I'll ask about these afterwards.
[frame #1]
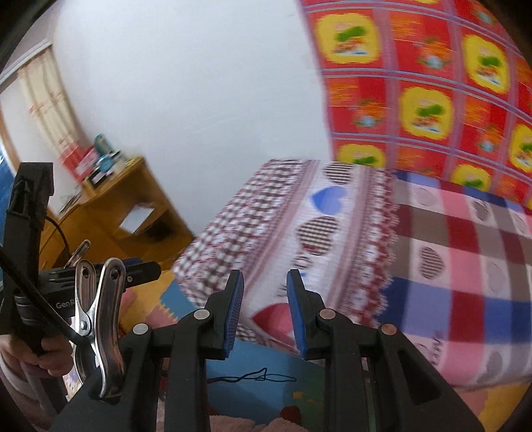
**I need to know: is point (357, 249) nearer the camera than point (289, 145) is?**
Yes.

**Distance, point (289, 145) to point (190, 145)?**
40.2 cm.

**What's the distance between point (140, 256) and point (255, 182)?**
142.8 cm.

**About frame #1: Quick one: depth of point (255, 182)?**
49.4 cm.

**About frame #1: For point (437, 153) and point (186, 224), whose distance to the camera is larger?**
Point (186, 224).

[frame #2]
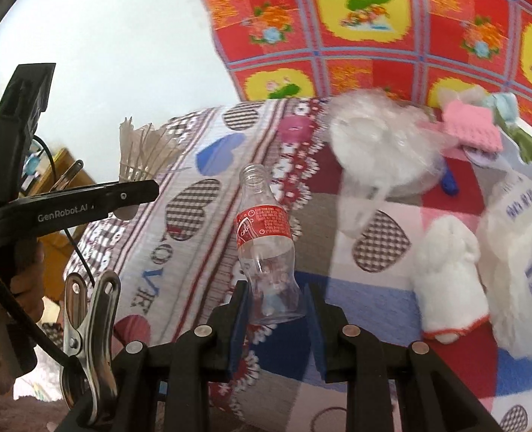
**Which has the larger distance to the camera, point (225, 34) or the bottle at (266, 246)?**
Point (225, 34).

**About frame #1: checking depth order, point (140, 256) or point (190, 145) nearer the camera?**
Point (190, 145).

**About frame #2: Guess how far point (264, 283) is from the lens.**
12.1 cm.

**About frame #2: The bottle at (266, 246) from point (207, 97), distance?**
38.0 cm.

